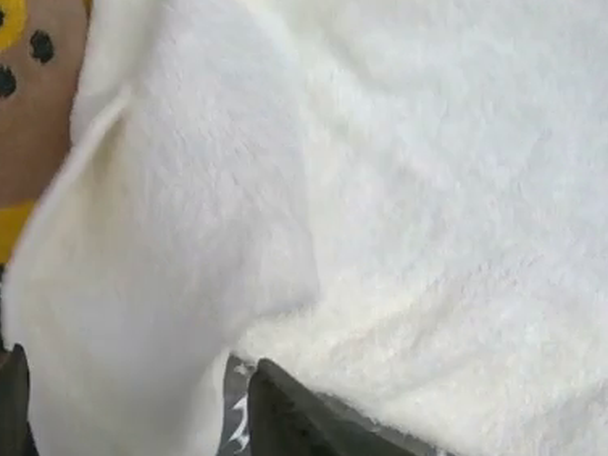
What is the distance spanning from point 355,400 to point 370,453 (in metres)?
0.209

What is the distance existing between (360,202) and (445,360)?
0.076m

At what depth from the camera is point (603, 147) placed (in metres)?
0.310

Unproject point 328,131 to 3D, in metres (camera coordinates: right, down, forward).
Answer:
(0.008, -0.039, 0.296)

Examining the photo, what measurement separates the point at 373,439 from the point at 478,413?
0.228m

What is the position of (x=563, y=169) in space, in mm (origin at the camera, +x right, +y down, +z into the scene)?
(100, -22, 309)

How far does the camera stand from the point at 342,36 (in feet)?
0.959

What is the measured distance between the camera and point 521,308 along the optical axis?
31.2cm

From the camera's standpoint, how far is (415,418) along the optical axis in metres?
0.310

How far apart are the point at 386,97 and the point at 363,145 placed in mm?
21

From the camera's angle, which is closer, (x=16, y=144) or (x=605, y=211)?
(x=16, y=144)

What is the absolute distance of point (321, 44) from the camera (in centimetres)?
29.1

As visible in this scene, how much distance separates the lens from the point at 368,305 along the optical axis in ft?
0.997

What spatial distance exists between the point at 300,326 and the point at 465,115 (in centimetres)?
10.7

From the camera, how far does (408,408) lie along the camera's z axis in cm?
31.0

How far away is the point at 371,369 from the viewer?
0.307 metres

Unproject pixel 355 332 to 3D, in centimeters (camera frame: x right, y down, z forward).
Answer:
(2.0, 4.5, 30.4)

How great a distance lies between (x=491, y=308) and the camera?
311 mm

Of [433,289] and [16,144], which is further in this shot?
[433,289]

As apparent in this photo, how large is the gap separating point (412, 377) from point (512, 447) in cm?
5.3
